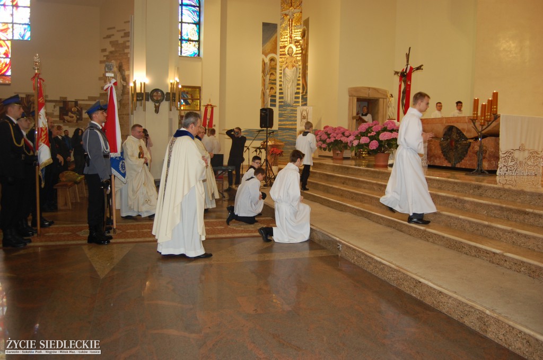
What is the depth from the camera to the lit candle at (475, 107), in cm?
690.2
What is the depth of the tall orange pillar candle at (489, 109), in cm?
661.3
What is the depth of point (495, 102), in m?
6.527
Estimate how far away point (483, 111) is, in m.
6.672
